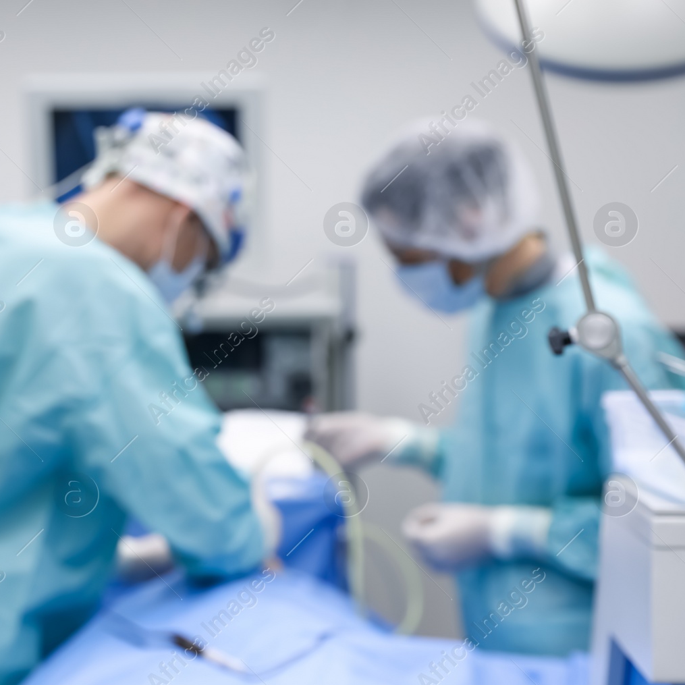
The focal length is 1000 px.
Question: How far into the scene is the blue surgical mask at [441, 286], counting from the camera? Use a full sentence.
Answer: In camera coordinates, the blue surgical mask at [441, 286] has a depth of 169 cm.

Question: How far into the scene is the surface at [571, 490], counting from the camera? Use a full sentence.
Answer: In camera coordinates, the surface at [571, 490] has a depth of 151 cm.

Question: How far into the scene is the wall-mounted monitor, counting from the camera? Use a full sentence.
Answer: In camera coordinates, the wall-mounted monitor has a depth of 199 cm.

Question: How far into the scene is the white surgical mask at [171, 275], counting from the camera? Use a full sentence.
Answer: In camera coordinates, the white surgical mask at [171, 275] has a depth of 142 cm.

